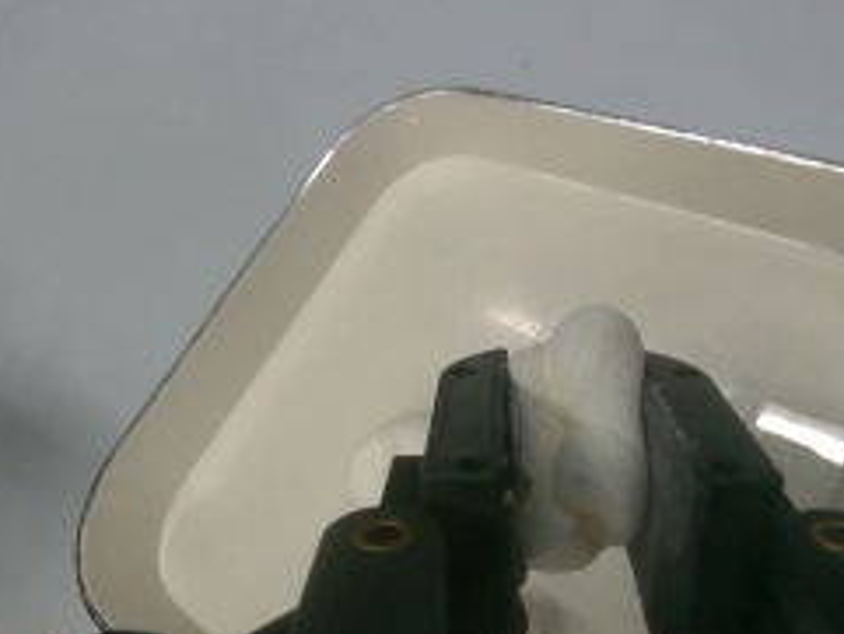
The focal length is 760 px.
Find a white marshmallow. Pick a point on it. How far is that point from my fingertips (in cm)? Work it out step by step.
Where the fingertips would meet: at (552, 422), depth ≈ 11.2 cm
White marshmallow: at (590, 432), depth ≈ 9.2 cm
Ahead = object depth - fingertip depth = 9.2 - 11.2 = -2.0 cm
Right of the fingertips ≈ 0.3 cm
Down from the fingertips ≈ 0.0 cm
Straight-line distance = sqrt(ahead^2 + right^2 + down^2) = sqrt((-2.0)^2 + 0.3^2 + 0.0^2) = 2.0 cm
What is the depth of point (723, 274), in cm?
16.5
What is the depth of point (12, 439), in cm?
22.4
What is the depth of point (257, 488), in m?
0.184
